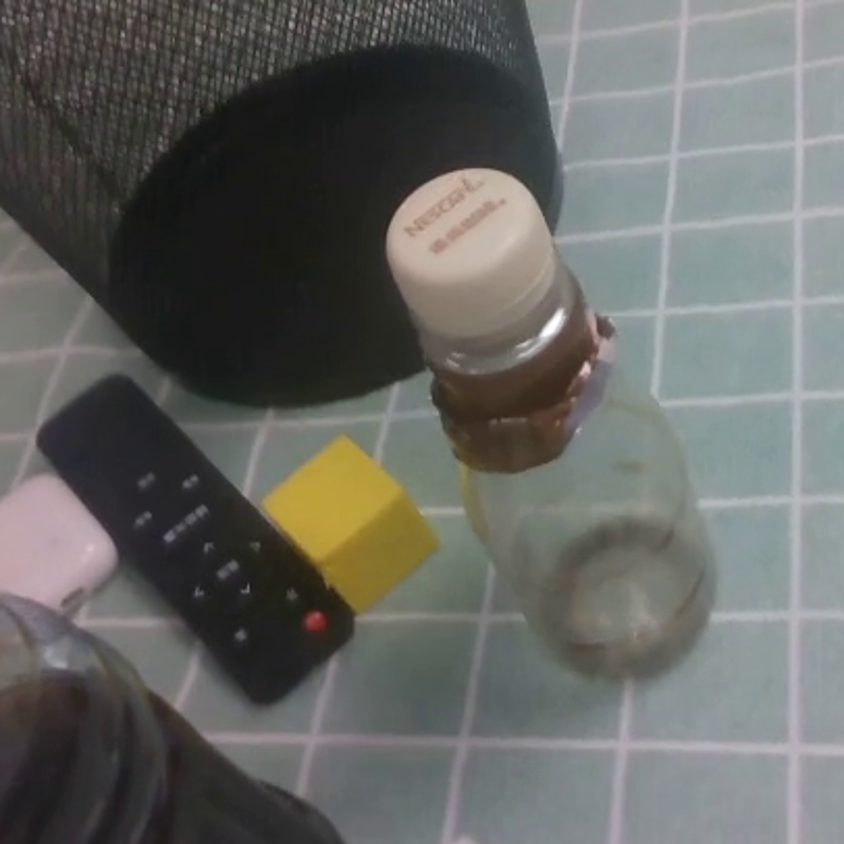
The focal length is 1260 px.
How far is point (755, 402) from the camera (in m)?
0.426
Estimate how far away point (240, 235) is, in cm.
40.1
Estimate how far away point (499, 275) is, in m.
0.251
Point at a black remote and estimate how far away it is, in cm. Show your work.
Pixel: (188, 531)
Opposite edges: (144, 578), (238, 493)
Size in the image = √((238 - 144)² + (578 - 493)²) = 127 px
Real size ≈ 4.0 cm
Depth = focal length · real size / size in the image = 1260 · 4.0 / 127 = 39.7 cm
